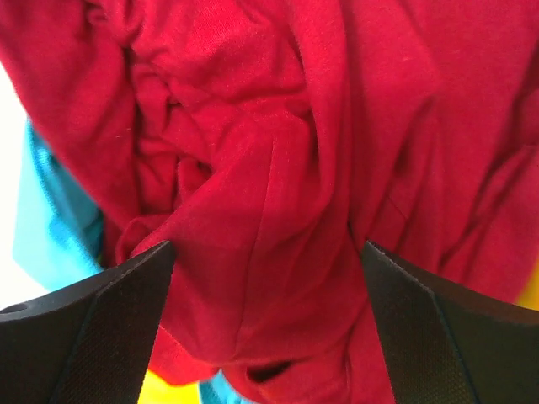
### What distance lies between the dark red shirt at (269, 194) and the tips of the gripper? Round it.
3 cm

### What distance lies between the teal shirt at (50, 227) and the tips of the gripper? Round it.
9 cm

